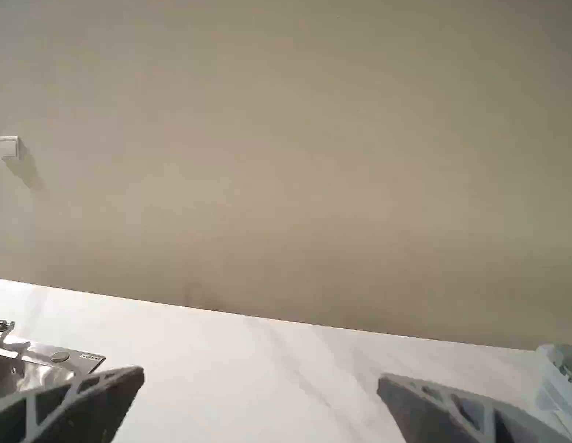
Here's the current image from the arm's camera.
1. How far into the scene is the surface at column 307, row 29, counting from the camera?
Roughly 1007 millimetres
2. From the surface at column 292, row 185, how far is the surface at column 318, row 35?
Roughly 420 millimetres
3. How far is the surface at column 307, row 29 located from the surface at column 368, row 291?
Roughly 800 millimetres
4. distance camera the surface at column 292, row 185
Roughly 1105 millimetres
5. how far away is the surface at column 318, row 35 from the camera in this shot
Roughly 1008 millimetres
